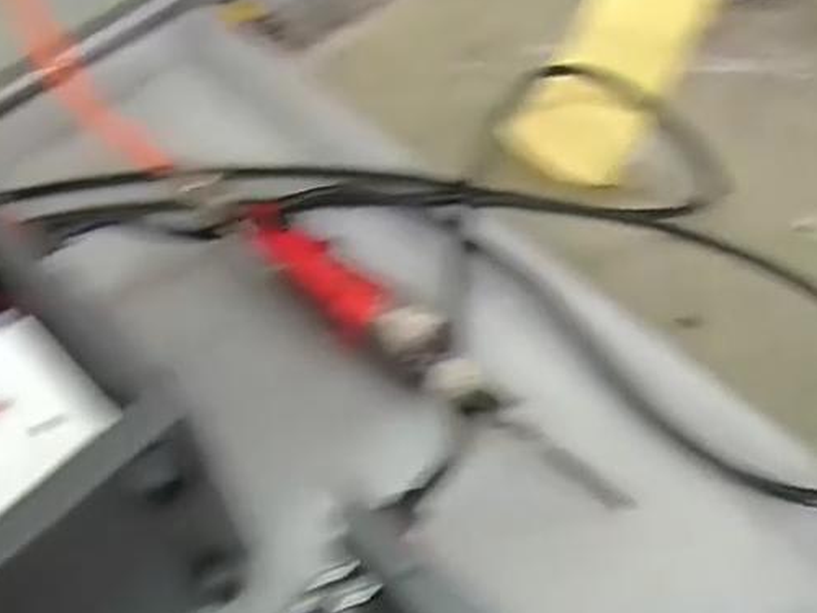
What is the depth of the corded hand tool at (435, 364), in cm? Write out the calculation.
Opposite edges: (244, 214), (630, 502)
Actual size across the view ≈ 24.8 cm
Apparent size = sqrt((630 - 244)^2 + (502 - 214)^2) = 482 px
Focal length ≈ 920 px
Distance = focal length * actual size / apparent size = 920 * 24.8 / 482 = 47.3 cm
